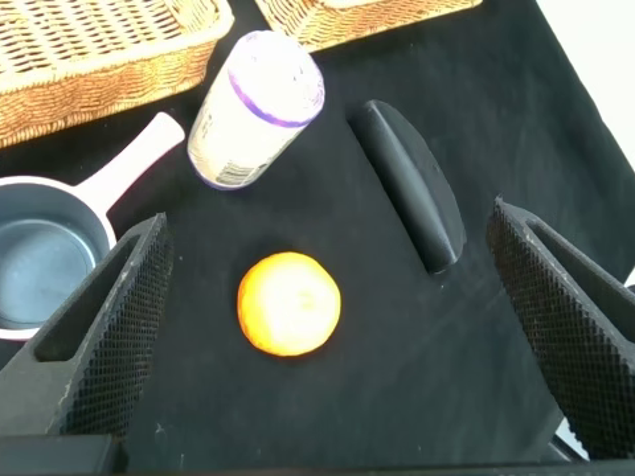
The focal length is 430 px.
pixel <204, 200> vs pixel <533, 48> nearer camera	Pixel <204, 200>.
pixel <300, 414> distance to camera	31.3 centimetres.
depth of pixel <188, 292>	30.0 centimetres.
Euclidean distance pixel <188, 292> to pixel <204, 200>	7.3 centimetres.
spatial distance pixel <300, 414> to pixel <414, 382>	11.4 centimetres.
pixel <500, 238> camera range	11.7 centimetres.
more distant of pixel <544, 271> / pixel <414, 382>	Pixel <414, 382>.
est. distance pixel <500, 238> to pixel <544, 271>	2.0 centimetres.
